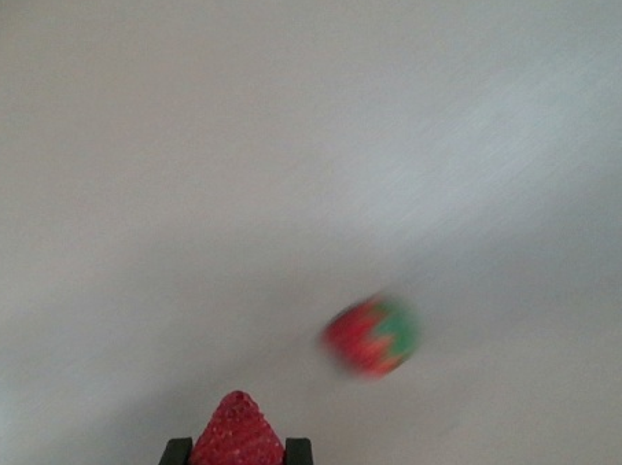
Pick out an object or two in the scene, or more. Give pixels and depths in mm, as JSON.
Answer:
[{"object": "red strawberry", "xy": [238, 456], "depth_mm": 142}]

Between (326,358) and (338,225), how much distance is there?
60 mm

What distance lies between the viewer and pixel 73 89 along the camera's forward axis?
0.242 meters

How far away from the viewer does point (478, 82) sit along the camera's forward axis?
0.776ft

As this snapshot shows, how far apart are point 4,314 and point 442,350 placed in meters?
0.206

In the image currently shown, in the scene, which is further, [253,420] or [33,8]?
[33,8]

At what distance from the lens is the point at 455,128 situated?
23.7cm

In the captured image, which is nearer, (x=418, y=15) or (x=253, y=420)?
(x=253, y=420)

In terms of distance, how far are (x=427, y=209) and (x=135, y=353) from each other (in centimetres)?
14.9

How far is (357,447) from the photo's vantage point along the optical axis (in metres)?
0.237

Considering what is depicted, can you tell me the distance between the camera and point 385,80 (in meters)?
0.238

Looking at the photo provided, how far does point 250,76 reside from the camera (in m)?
0.240

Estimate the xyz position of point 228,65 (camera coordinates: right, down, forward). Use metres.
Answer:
(-0.037, -0.074, 0.240)

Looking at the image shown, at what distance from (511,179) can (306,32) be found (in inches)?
4.29

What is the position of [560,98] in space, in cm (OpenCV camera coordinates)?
(10.5, -5.6, 23.5)

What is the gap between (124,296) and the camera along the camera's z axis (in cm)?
24.2

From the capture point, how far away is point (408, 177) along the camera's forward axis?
23.7cm
